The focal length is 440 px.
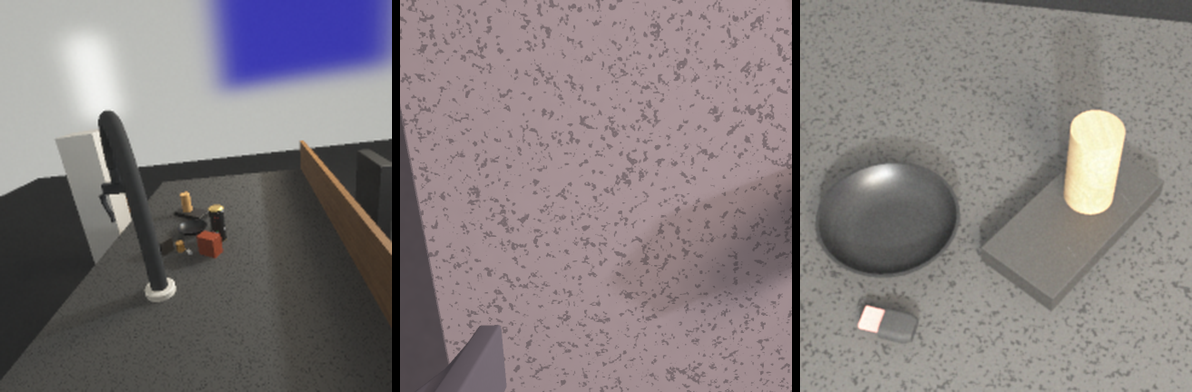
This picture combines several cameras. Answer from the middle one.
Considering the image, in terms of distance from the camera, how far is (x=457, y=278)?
11.32 inches

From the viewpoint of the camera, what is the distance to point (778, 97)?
0.25 m

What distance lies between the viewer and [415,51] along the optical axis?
0.838ft

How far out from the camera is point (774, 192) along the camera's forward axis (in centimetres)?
26.1

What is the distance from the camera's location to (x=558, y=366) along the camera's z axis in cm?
29.8

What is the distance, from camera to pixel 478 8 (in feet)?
0.81

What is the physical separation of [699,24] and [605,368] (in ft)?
0.73

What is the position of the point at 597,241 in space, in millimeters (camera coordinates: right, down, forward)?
(1, 29, 275)

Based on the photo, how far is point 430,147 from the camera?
0.27 meters

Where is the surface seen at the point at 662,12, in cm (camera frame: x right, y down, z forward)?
(3.6, -10.0, 24.1)

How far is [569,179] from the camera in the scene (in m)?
0.27

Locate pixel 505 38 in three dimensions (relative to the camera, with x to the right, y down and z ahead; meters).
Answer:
(-0.049, -0.087, 0.250)

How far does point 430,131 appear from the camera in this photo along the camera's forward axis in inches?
10.47
